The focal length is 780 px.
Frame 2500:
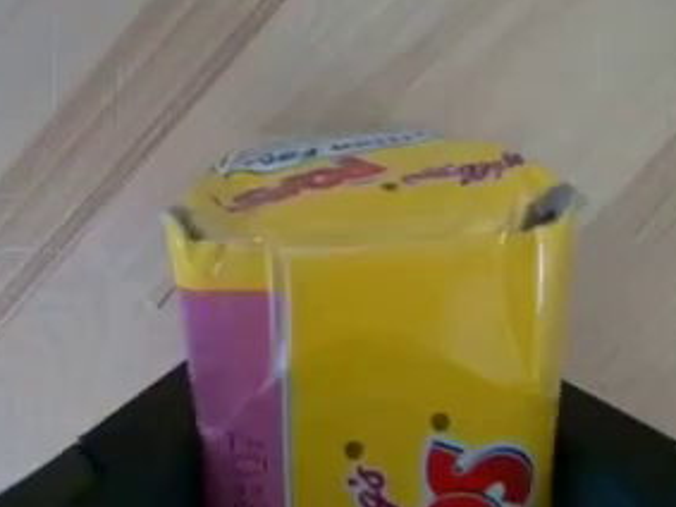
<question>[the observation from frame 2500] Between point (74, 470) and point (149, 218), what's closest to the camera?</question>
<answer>point (74, 470)</answer>
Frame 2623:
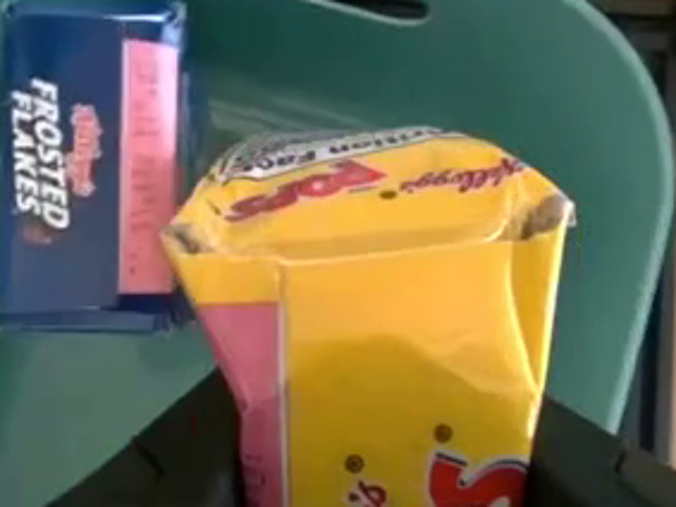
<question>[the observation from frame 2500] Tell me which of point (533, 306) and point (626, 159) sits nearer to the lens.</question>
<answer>point (533, 306)</answer>
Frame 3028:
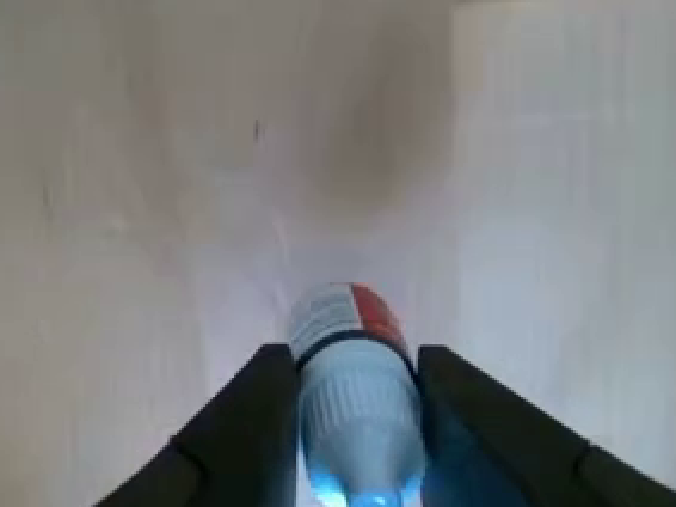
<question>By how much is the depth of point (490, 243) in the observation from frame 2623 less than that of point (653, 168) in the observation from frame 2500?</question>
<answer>12.9 cm</answer>
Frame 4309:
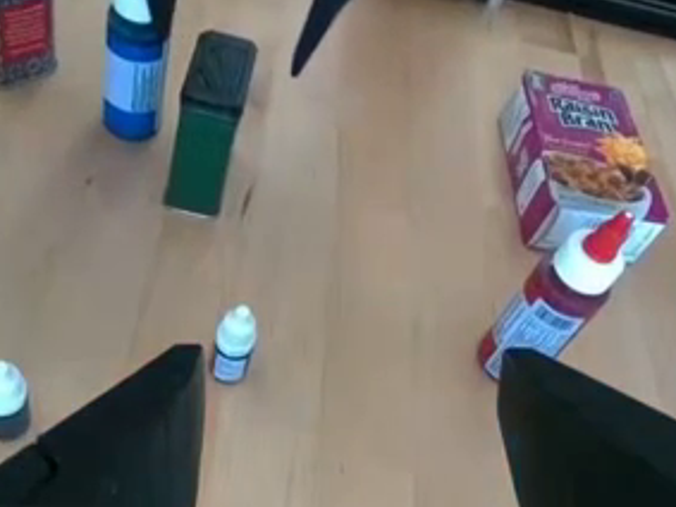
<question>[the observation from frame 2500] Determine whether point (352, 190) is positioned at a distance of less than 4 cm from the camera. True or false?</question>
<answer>false</answer>
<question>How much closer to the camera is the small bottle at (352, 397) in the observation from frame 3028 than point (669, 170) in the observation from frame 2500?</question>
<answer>11.0 cm</answer>
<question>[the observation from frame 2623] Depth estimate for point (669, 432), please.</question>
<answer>30.0 cm</answer>
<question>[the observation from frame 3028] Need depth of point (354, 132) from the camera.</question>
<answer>12.9 cm</answer>
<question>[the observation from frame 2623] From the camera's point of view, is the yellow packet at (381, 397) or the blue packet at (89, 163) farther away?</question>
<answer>the blue packet</answer>
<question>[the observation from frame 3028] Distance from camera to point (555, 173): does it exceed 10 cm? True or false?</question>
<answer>true</answer>
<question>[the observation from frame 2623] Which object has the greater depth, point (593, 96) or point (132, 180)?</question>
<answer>point (593, 96)</answer>
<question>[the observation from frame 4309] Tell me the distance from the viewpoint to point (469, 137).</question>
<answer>53.1 cm</answer>
